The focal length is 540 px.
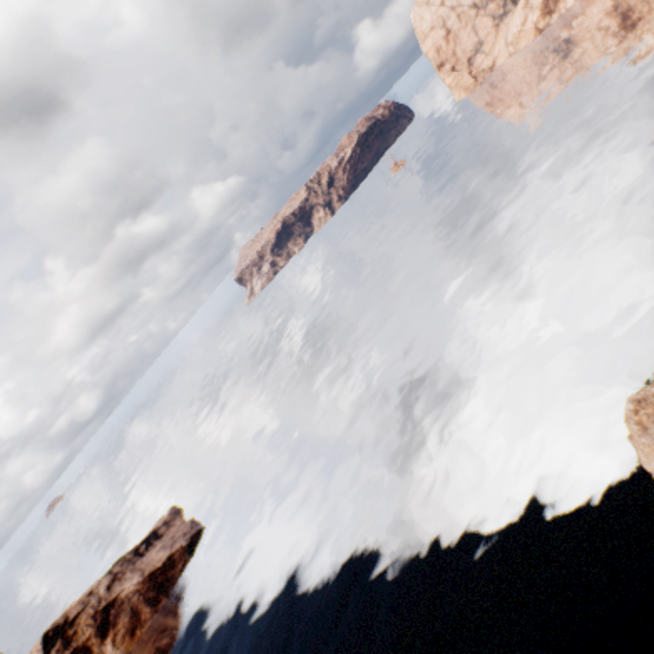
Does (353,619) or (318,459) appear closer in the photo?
(353,619)

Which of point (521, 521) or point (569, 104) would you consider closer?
point (521, 521)

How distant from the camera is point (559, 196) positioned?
58076 millimetres

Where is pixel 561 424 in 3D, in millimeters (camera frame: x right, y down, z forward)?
(16300, 6438, 37222)

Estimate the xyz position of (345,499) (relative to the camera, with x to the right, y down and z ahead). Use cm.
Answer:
(212, 1645, 5557)

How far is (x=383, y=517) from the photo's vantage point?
4815 centimetres

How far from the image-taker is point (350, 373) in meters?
76.2

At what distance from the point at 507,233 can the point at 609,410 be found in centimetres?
3356

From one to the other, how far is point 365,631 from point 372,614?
1108mm

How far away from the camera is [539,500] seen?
34.9m

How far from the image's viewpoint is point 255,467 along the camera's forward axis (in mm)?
83765

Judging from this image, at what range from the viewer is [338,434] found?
66671mm

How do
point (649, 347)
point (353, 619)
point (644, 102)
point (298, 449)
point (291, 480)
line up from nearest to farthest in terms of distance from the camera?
point (649, 347) → point (353, 619) → point (644, 102) → point (291, 480) → point (298, 449)

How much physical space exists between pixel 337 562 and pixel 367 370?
27.1 meters

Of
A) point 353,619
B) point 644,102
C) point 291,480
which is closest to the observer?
point 353,619

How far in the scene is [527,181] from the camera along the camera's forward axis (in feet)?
223

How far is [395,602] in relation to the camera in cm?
4054

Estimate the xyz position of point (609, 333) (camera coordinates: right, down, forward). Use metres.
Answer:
(20.87, 0.31, 38.47)

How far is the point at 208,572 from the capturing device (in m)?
72.5

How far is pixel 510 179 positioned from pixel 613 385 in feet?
152

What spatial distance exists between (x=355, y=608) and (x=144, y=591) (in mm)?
45771

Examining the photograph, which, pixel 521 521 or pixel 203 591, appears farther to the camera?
pixel 203 591

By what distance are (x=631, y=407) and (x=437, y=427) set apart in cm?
2098
